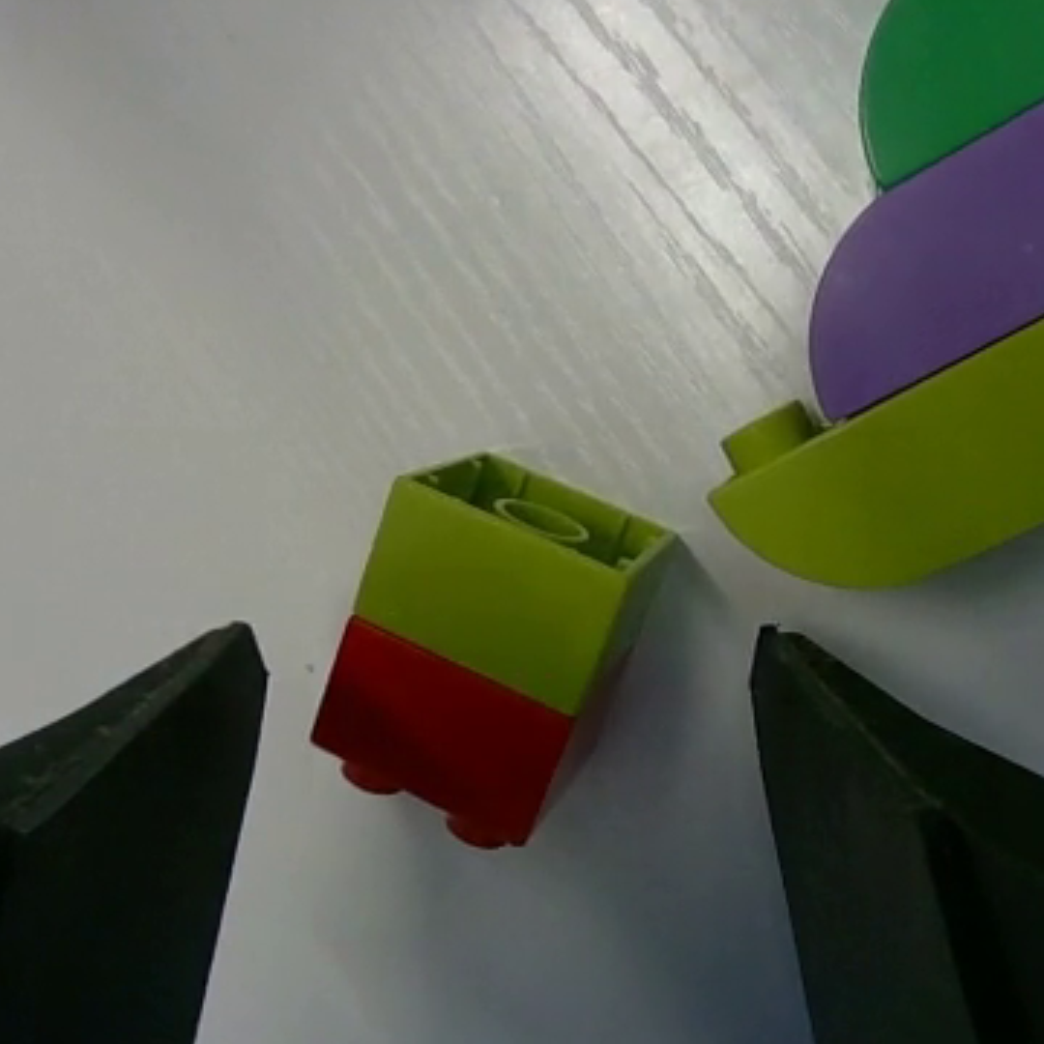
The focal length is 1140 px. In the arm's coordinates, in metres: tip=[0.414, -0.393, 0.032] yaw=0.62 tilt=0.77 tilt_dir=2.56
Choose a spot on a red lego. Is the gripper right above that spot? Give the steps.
Red lego: at (419, 726)
Spot straight below the gripper: (504, 664)
Error right in the image: about -0.007 m
Error up in the image: about -0.006 m
Image right, in the arm's axes = (cos(yaw), sin(yaw)) = (cos(0.62), sin(0.62)) = (0.814, 0.581)
Image up, in the arm's axes = (-sin(yaw), cos(yaw)) = (-0.581, 0.814)
Move = error right * image right + error up * image up = -0.007 * (0.814, 0.581) + (-0.006) * (-0.581, 0.814) = (-0.002, -0.009) m
Goal = tip + move = (0.414, -0.393) + (-0.002, -0.009) = (0.412, -0.402) m
Length of the move = sqrt((-0.002)^2 + (-0.009)^2) = 0.009 m
Lined up (within 0.02 m)? 0.009 < 0.02, so yes
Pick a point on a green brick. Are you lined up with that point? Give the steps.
Green brick: at (508, 572)
Spot straight below the gripper: (504, 664)
Error right in the image: about 0.005 m
Error up in the image: about 0.014 m
Image right, in the arm's axes = (cos(yaw), sin(yaw)) = (cos(0.62), sin(0.62)) = (0.814, 0.581)
Image up, in the arm's axes = (-sin(yaw), cos(yaw)) = (-0.581, 0.814)
Move = error right * image right + error up * image up = 0.005 * (0.814, 0.581) + 0.014 * (-0.581, 0.814) = (-0.004, 0.014) m
Goal = tip + move = (0.414, -0.393) + (-0.004, 0.014) = (0.410, -0.379) m
Length of the move = sqrt((-0.004)^2 + 0.014^2) = 0.015 m
Lined up (within 0.02 m)? 0.015 < 0.02, so yes
